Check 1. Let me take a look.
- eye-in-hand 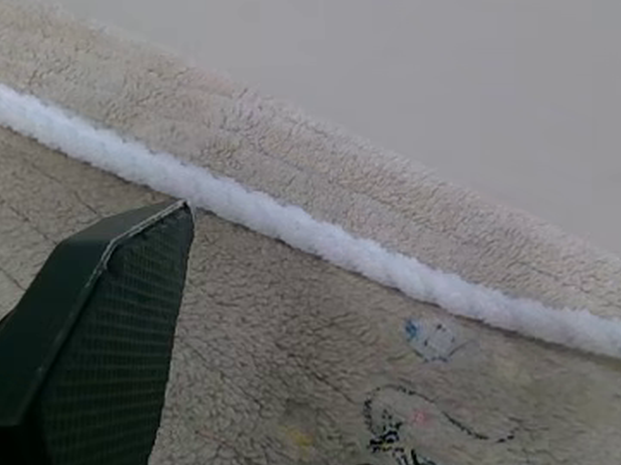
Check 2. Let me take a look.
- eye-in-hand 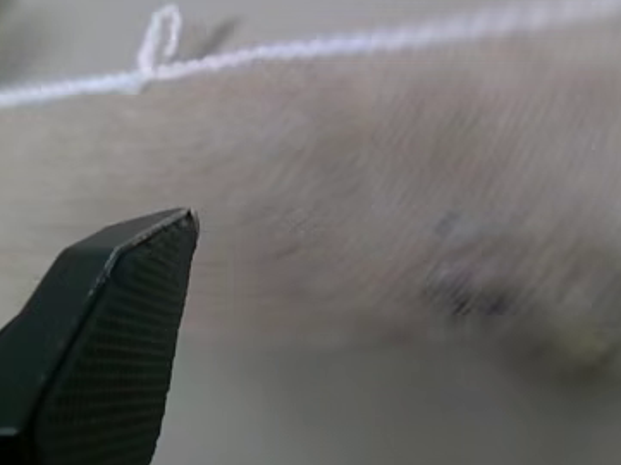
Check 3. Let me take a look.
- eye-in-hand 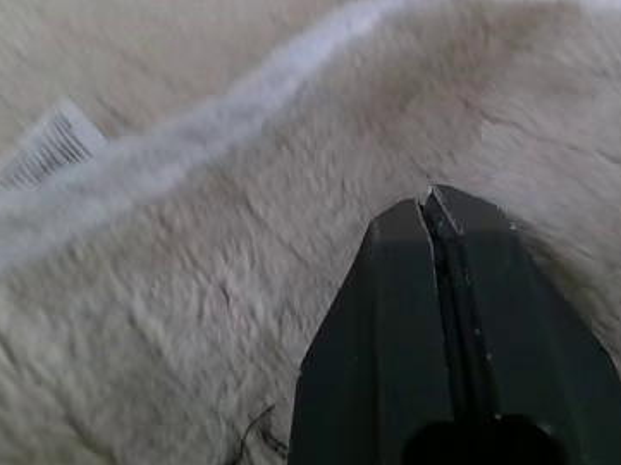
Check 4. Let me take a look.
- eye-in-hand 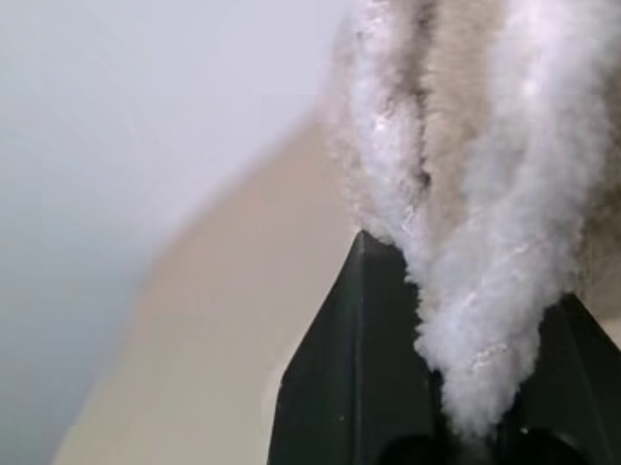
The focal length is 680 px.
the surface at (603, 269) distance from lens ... 8.3 centimeters
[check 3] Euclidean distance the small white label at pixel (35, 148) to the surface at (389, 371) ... 8.5 centimeters
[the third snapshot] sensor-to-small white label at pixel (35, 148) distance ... 12.2 centimeters
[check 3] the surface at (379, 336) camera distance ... 6.6 centimeters
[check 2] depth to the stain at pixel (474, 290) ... 15.2 centimeters
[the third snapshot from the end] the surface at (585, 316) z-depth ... 13.3 centimeters
